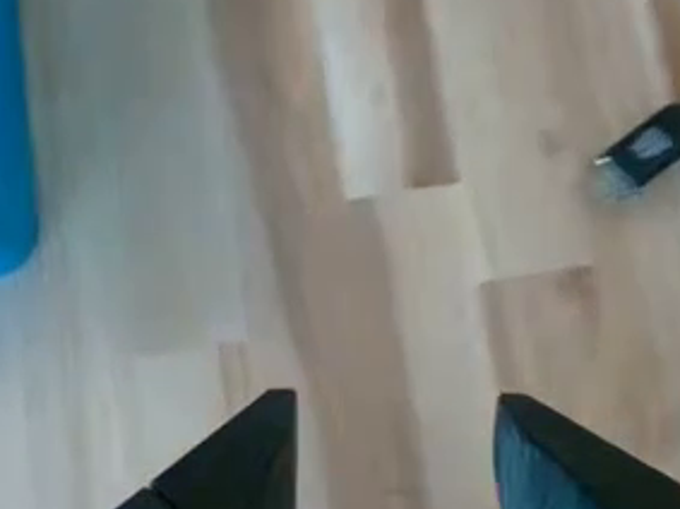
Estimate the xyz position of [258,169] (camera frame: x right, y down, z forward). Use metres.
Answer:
(-0.032, -0.033, 0.310)

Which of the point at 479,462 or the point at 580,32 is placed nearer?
the point at 479,462

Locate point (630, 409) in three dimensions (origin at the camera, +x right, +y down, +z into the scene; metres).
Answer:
(0.108, 0.058, 0.286)

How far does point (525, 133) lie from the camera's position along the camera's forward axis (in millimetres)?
311

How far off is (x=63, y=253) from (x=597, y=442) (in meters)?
0.258

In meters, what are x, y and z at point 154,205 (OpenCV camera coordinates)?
(-0.073, -0.019, 0.308)

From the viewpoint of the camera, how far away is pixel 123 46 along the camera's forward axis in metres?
0.323

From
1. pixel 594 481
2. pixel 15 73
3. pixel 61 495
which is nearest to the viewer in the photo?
pixel 594 481

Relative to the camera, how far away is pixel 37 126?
316 mm

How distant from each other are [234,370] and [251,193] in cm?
7.0

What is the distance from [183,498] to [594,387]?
0.245 metres

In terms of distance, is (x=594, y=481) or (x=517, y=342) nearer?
(x=594, y=481)

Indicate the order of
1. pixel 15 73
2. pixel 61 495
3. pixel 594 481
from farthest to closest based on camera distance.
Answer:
pixel 15 73 → pixel 61 495 → pixel 594 481

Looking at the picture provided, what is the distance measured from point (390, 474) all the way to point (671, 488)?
0.216 metres

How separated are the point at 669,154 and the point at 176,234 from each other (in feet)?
0.620

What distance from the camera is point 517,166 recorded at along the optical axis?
1.011ft

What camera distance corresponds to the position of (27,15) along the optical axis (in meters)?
0.328

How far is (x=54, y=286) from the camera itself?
30.1 centimetres

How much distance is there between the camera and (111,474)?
0.932ft

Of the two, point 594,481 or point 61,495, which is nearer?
point 594,481

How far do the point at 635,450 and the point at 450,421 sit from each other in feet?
0.225

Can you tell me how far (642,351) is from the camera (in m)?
0.291

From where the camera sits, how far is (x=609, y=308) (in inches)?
11.60
